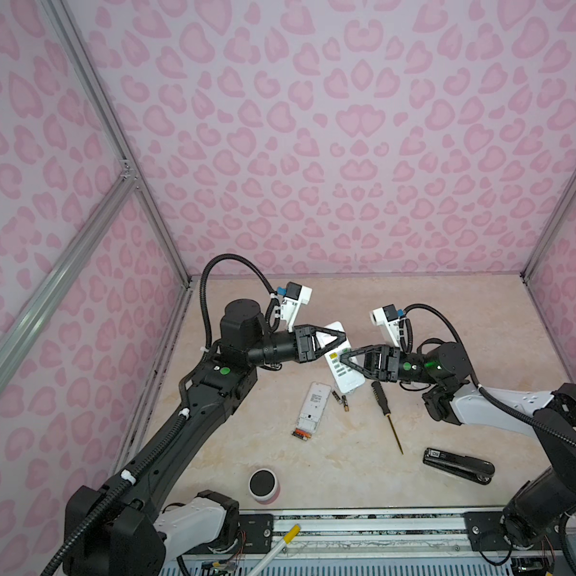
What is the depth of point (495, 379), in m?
0.985
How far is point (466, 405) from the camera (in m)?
0.626
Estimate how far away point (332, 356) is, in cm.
67.4
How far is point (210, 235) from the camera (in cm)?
113.0
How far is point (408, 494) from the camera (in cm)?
80.9
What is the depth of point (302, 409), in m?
0.916
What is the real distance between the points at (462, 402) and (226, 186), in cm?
82.2
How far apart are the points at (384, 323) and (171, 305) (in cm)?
81.5
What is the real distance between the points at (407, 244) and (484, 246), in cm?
25.7
